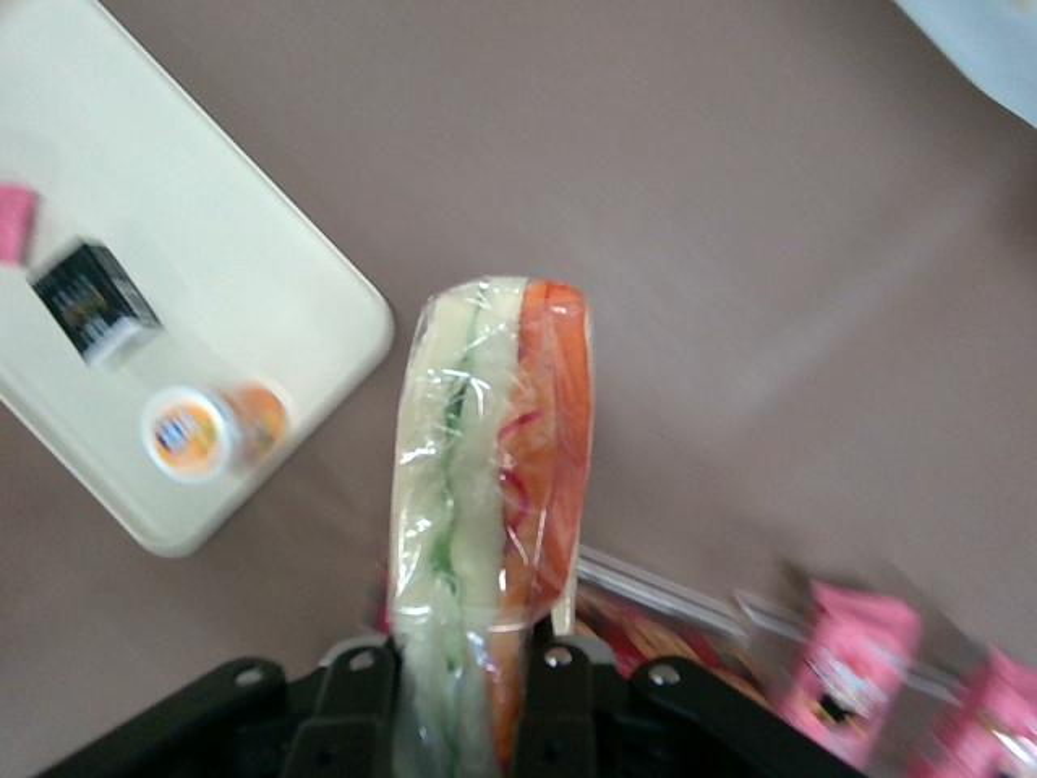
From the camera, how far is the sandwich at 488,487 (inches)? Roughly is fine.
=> Close to 6 in.
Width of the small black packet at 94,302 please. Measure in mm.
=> 57 mm
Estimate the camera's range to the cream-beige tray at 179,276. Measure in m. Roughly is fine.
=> It's roughly 0.46 m from the lens.
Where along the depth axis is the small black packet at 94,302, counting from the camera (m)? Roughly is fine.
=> The depth is 0.44 m.
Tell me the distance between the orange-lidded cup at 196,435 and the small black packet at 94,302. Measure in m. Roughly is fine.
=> Best guess: 0.15 m.
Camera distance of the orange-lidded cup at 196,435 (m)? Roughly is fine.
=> It's about 0.38 m away.
